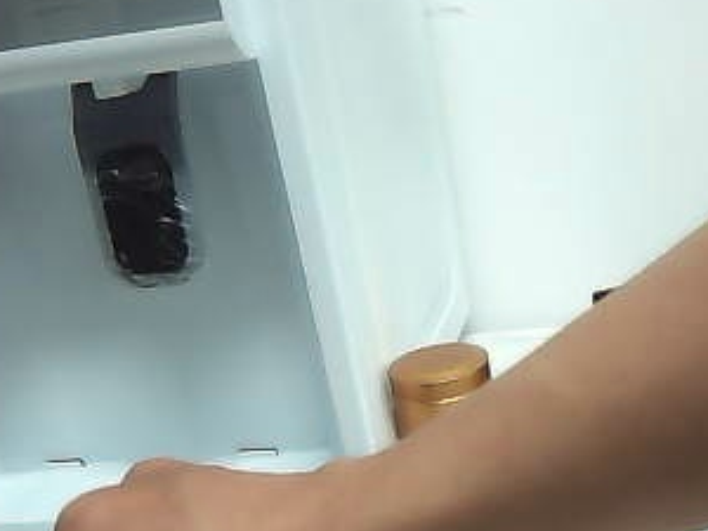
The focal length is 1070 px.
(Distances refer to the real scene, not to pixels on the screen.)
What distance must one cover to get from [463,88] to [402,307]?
0.668 ft

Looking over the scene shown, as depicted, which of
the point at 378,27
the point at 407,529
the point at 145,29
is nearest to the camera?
the point at 407,529

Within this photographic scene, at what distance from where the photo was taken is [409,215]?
57.5 centimetres

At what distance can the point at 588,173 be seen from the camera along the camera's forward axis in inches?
26.93

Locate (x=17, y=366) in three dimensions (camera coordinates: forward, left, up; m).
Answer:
(0.566, 0.170, -0.053)

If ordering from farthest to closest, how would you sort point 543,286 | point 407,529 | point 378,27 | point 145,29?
point 543,286 → point 378,27 → point 145,29 → point 407,529

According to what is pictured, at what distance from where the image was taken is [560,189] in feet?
2.272

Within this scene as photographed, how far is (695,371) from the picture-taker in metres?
0.197

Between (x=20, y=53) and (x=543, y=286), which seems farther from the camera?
(x=543, y=286)

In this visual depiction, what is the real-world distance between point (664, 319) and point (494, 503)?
5.6 cm

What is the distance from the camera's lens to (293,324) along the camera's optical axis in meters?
0.513

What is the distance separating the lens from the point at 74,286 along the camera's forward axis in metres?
0.538

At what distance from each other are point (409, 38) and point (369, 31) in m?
0.092

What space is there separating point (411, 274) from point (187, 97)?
0.150 metres

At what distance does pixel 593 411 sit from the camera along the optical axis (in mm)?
211

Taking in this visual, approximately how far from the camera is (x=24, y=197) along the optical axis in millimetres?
528

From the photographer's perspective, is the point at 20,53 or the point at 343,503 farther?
the point at 20,53

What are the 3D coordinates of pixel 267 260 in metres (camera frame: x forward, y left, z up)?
(0.505, 0.039, 0.002)

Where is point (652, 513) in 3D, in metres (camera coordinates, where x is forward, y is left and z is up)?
(0.213, -0.061, -0.051)

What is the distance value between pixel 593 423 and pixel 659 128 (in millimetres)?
487

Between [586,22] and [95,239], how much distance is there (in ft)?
1.046

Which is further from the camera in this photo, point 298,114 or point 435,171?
point 435,171

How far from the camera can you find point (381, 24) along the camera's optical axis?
1.830ft
